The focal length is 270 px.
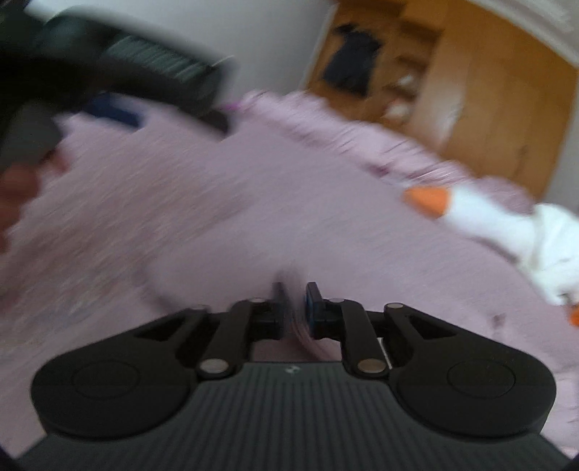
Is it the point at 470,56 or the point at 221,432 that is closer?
the point at 221,432

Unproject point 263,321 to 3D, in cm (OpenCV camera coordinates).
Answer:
(-1.1, 3.4, 9.2)

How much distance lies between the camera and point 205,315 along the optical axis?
0.276ft

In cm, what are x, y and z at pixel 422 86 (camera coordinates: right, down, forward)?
(125.8, -138.4, 218.7)

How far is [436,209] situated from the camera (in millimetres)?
606

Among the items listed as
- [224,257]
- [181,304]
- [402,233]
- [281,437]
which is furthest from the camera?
[402,233]

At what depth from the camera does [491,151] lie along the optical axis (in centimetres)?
202.8

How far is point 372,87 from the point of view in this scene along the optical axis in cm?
297.6

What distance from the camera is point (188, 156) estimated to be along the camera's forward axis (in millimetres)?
410

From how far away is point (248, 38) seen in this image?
2.15 m

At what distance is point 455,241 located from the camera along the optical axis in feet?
1.78

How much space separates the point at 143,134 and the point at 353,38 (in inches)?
133.82

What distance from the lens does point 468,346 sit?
5.6cm

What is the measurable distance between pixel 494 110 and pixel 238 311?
9.459 ft

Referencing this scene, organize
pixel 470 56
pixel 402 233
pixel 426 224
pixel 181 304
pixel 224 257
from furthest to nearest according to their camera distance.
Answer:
pixel 470 56, pixel 426 224, pixel 402 233, pixel 224 257, pixel 181 304

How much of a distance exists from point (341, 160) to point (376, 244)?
50.8 centimetres

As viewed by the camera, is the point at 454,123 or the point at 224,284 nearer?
the point at 224,284

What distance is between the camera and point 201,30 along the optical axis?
1.68 metres

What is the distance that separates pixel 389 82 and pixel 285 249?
337.3 cm

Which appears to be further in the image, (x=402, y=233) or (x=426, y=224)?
(x=426, y=224)

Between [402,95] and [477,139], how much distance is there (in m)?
1.11

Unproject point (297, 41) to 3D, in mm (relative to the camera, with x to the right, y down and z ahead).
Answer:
(30, -2282, 2767)

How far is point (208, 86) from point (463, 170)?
102.5 centimetres
